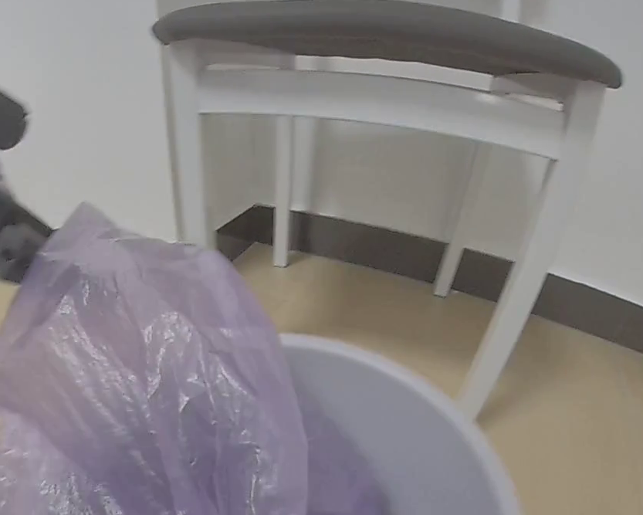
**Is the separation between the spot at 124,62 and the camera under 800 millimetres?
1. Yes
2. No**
1

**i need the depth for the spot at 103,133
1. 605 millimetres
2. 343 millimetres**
1

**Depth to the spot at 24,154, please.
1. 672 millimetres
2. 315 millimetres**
1

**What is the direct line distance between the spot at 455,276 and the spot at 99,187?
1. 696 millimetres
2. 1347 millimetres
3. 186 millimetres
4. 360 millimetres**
1

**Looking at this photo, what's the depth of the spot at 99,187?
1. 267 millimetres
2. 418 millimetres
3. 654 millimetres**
3

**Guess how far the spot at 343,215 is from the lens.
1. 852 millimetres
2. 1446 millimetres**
1

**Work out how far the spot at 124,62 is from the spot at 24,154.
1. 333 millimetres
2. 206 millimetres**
1

